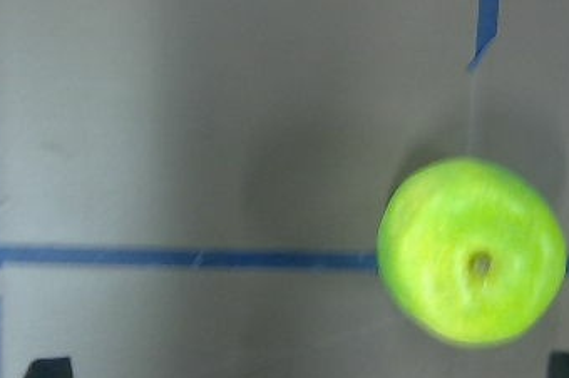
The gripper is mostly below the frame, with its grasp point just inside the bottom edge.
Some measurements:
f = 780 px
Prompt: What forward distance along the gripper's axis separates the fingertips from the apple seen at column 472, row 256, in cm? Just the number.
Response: 16.3

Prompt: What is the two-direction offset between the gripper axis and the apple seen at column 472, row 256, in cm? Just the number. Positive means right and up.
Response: 8.1, -2.9

